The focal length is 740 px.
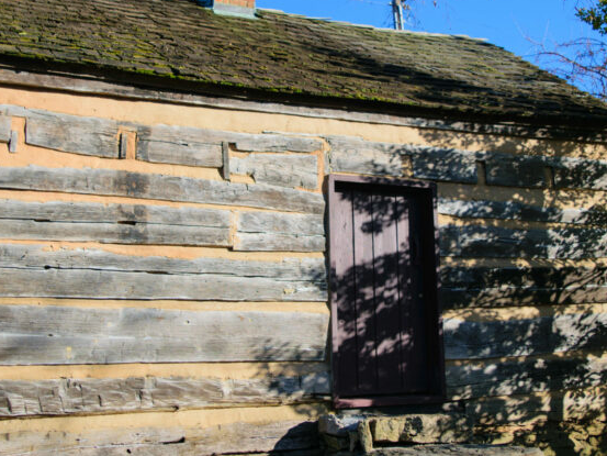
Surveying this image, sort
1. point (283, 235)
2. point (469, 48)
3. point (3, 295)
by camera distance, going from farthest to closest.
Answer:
1. point (469, 48)
2. point (283, 235)
3. point (3, 295)

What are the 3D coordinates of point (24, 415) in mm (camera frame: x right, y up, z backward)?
(-2095, -1409, -5545)

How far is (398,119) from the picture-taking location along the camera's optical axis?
7.32m

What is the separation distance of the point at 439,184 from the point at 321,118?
1.38 m

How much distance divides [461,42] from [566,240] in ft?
13.0

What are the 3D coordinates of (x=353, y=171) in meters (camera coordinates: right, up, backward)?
(0.48, 0.53, -7.02)

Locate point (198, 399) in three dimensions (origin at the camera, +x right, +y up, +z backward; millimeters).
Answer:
(-871, -1414, -6103)

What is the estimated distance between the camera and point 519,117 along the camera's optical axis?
7.78 metres

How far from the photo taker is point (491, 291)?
738 centimetres

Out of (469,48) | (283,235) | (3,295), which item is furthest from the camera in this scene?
(469,48)

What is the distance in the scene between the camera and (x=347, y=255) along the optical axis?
6978mm

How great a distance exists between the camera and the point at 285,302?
655cm

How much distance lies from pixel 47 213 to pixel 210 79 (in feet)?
5.90

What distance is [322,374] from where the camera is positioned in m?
6.61

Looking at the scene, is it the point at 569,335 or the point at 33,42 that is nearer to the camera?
the point at 33,42

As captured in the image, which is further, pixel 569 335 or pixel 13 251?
pixel 569 335

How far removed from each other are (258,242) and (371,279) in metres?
1.24

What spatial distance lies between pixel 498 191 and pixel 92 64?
4.18 metres

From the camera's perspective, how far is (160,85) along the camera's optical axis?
6377mm

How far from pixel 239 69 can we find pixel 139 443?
344 centimetres

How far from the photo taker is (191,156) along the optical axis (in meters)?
6.38

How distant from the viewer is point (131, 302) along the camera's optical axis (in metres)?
6.01
